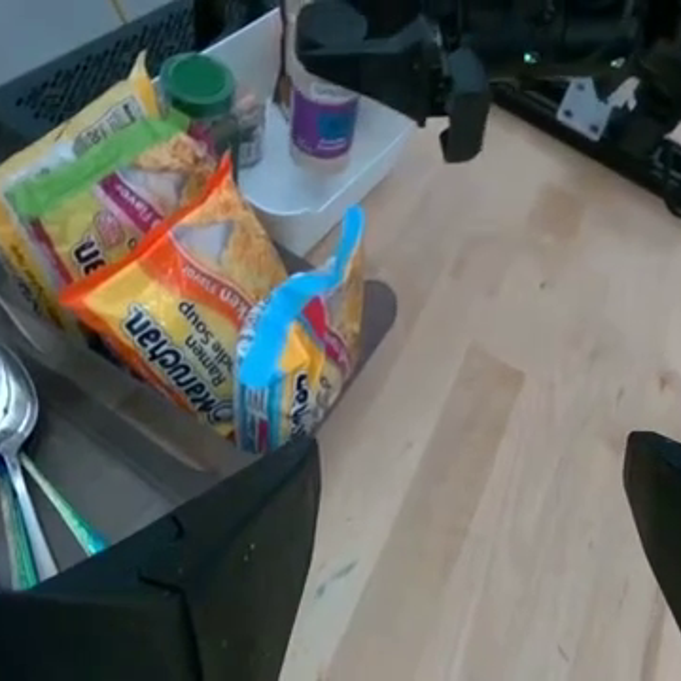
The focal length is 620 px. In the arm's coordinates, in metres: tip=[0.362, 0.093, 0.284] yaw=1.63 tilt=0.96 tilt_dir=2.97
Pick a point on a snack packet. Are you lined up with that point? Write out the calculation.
Snack packet: pixel (299, 341)
Going straight down, the gripper lands at: (275, 648)
Gap right in the picture ~ -0.017 m (as if seen from straight overhead; perspective puts the point's pixel right of the landing spot)
Gap up in the picture ~ 0.125 m
Picture right, in the arm's axes = (cos(yaw), sin(yaw)) = (cos(1.63), sin(1.63)) = (-0.059, 0.998)
Picture up, in the arm's axes = (-sin(yaw), cos(yaw)) = (-0.998, -0.059)
Move = gap right * picture right + gap up * picture up = -0.017 * (-0.059, 0.998) + 0.125 * (-0.998, -0.059) = (-0.124, -0.024) m
Goal = tip + move = (0.362, 0.093) + (-0.124, -0.024) = (0.238, 0.069) m
Length of the move = sqrt((-0.124)**2 + (-0.024)**2) = 0.126 m
Lined up (within 0.02 m)? 0.126 >= 0.02, so no
